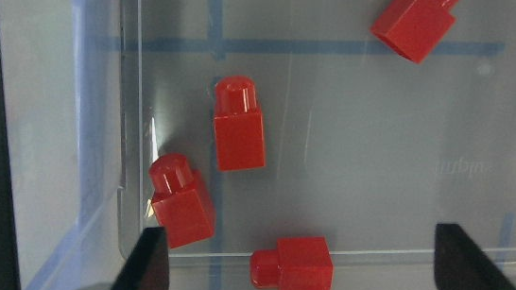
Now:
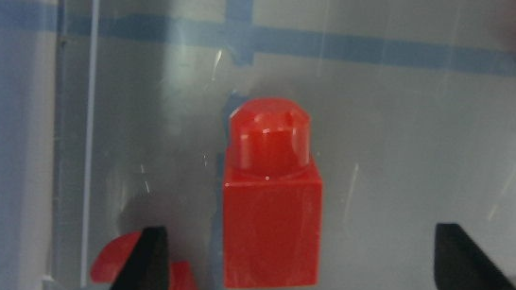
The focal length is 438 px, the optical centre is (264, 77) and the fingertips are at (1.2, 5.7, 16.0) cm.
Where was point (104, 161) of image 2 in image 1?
[149, 117]
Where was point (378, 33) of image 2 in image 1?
[288, 37]
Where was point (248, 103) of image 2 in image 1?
[223, 79]
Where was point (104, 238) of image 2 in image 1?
[151, 159]
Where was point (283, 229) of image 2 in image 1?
[244, 138]
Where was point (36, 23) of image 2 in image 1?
[109, 47]
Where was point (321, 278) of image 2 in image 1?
[268, 164]
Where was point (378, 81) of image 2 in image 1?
[290, 63]
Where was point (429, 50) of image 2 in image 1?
[316, 44]
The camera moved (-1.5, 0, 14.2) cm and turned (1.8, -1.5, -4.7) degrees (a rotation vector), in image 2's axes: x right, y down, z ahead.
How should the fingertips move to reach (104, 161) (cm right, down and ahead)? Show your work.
Same point in image 1: (149, 117)
Lens distortion: small
Corrected for the turn = (149, 117) rotated by (-1.8, 1.5, 4.7) degrees = (157, 122)
Parallax in x = 157 - 104 = 53 px
Pixels from centre = 157 - 264 = -107 px
Depth = (focal length * move right - pixels from centre * move ahead) / parallax = (438 * (-1.5) - (-107) * 14.2) / 53 = (-657 - (-1519.4)) / 53 = 862.4 / 53 = 16.3 cm
Right of the camera = (x - centre x) * depth / focal length = (104 - 264) * 16.3 / 438 = -6.0 cm
Down from the camera = (y - centre y) * depth / focal length = (161 - 77) * 16.3 / 438 = 3.1 cm
From the fingertips = (right, down, depth) - fingertips = (-6.0, 3.1, 16.3) - (1.2, 5.7, 16.0) = (-7.2, -2.6, 0.3) cm
Between the fingers? no
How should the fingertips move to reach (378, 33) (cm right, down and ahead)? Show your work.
Same point in image 1: (288, 37)
Lens distortion: small
Corrected for the turn = (288, 37) rotated by (-1.8, 1.5, 4.7) degrees = (302, 53)
Parallax in x = 302 - 378 = -76 px
Pixels from centre = 302 - 264 = 38 px
Depth = (focal length * move right - pixels from centre * move ahead) / parallax = (438 * (-1.5) - 38 * 14.2) / (-76) = (-657 - 539.6) / (-76) = -1196.6 / (-76) = 15.7 cm
Right of the camera = (x - centre x) * depth / focal length = (378 - 264) * 15.7 / 438 = 4.1 cm
Down from the camera = (y - centre y) * depth / focal length = (33 - 77) * 15.7 / 438 = -1.6 cm
From the fingertips = (right, down, depth) - fingertips = (4.1, -1.6, 15.7) - (1.2, 5.7, 16.0) = (2.9, -7.3, -0.3) cm
Between the fingers? no
